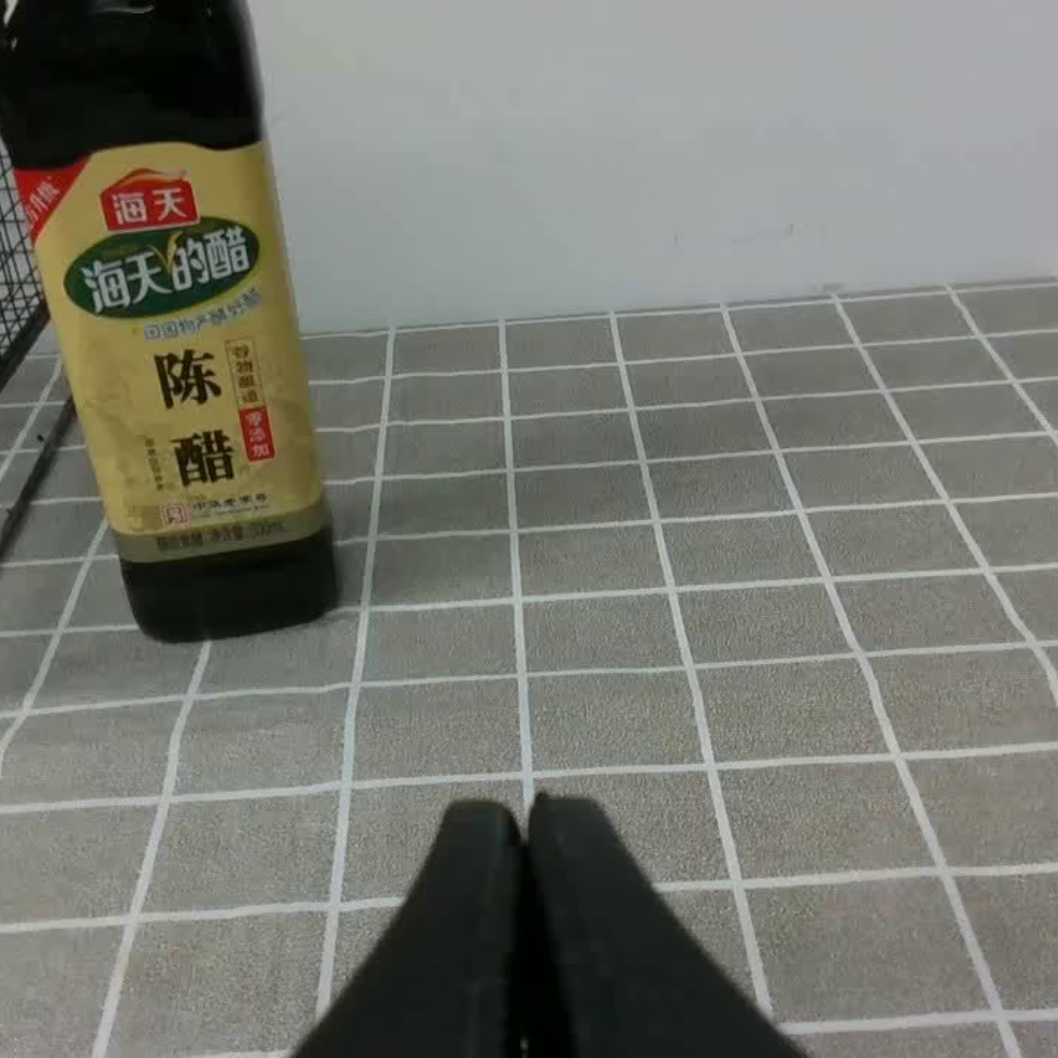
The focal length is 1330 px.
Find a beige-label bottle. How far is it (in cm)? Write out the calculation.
Pixel: (171, 338)
Opposite edges: (56, 326), (291, 287)
Span in the image = sqrt((291 - 56)^2 + (326 - 287)^2) = 238 px
True span ≈ 6.2 cm
Depth = focal length * true span / span in the image = 1330 * 6.2 / 238 = 34.6 cm
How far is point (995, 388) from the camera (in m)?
0.502
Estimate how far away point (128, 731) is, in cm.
38.8
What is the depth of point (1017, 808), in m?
0.335
